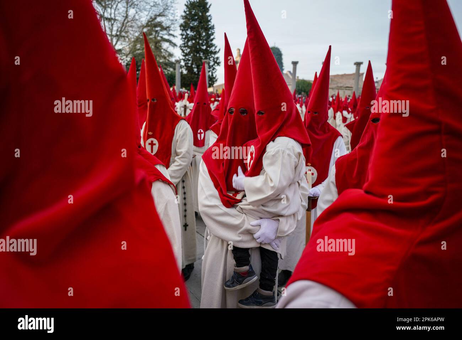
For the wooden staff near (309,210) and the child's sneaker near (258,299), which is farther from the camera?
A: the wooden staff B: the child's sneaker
A: the wooden staff
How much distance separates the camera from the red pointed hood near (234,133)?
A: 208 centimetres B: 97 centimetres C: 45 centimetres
A: 208 centimetres
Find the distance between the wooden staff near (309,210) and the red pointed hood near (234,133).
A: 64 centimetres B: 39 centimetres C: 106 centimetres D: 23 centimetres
A: 64 centimetres
